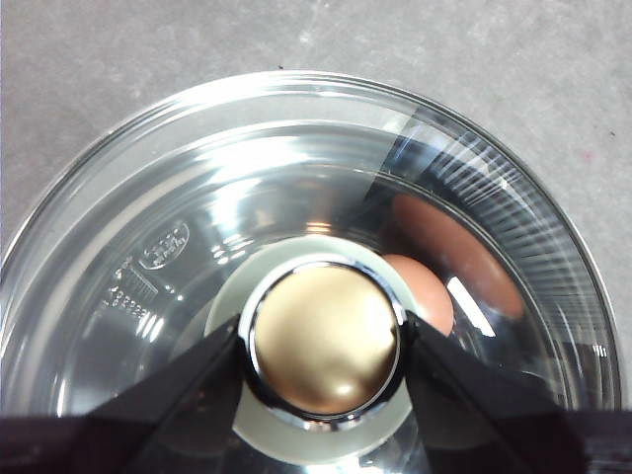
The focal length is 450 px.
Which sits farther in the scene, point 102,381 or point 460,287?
point 460,287

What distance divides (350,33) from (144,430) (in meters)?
0.41

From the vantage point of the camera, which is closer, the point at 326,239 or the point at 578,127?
the point at 326,239

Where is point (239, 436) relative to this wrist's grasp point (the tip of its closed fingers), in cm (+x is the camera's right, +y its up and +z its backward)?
(-2.5, -3.3, -0.2)

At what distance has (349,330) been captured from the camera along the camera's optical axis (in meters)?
0.11

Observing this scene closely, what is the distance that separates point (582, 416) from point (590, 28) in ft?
1.64

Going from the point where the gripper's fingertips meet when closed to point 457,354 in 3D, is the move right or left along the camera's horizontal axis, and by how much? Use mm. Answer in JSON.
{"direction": "right", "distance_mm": 31}

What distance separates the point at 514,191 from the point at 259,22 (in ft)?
1.02

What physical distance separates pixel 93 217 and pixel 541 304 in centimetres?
19.6

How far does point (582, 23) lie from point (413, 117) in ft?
1.15

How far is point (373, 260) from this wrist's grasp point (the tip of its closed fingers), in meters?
0.03

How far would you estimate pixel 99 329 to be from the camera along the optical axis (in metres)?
0.19

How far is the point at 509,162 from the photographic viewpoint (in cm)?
20.6

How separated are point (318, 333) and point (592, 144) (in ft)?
1.25

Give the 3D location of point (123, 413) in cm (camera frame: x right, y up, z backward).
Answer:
(-3.5, -3.1, -7.8)

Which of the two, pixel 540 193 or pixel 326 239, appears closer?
pixel 326 239

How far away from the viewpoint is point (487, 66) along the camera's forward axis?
1.360 ft

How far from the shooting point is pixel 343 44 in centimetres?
41.3

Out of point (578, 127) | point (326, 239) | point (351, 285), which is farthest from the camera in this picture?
point (578, 127)

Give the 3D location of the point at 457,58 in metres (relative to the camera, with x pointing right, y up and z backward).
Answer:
(0.124, 0.165, -0.415)

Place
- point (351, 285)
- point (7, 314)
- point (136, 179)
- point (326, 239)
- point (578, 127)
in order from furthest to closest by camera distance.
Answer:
point (578, 127), point (136, 179), point (7, 314), point (326, 239), point (351, 285)

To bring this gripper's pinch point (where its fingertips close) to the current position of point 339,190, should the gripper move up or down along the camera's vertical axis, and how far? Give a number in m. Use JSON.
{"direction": "up", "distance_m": 0.050}

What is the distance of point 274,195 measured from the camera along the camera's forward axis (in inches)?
8.47

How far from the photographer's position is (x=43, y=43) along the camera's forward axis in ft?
1.28

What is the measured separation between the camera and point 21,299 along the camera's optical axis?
16.9 cm

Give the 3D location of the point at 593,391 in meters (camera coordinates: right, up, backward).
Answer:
(0.111, -0.063, -0.184)

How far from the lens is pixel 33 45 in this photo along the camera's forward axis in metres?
0.39
